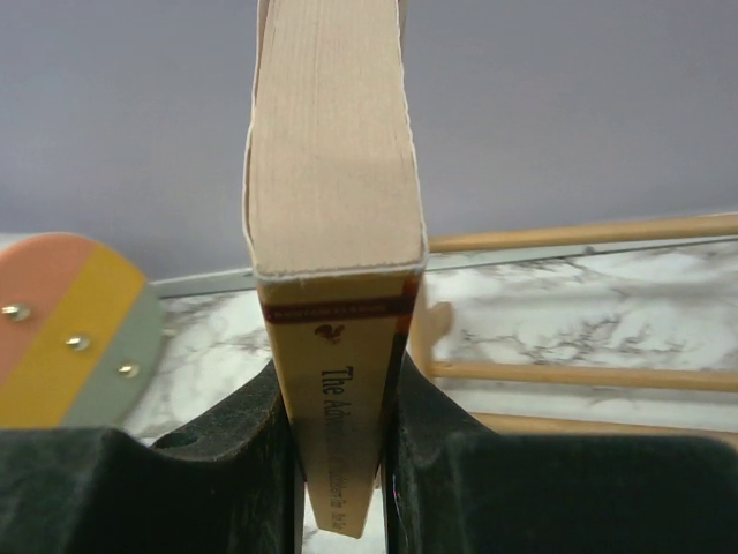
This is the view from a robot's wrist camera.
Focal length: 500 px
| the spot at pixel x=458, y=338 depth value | 52.5 cm. |
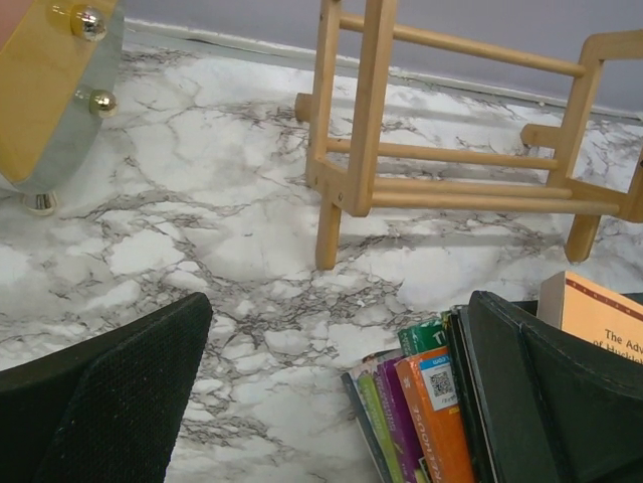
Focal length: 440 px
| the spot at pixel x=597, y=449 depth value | 6.8 cm. |
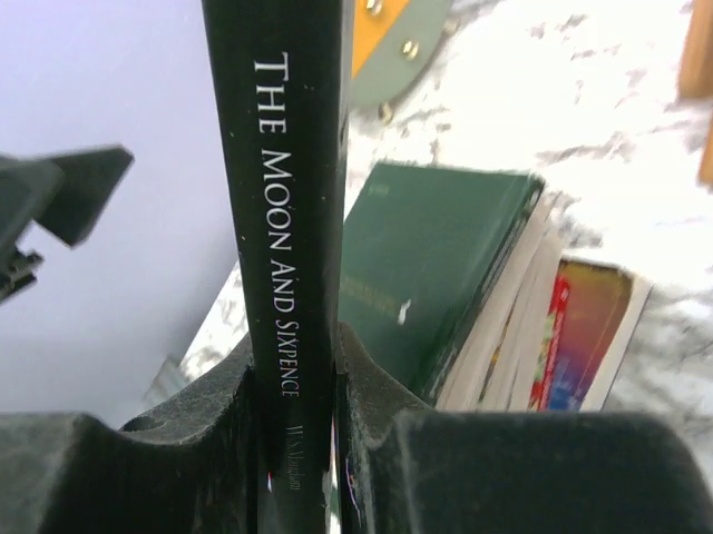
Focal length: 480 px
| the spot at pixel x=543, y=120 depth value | 52.0 cm. |
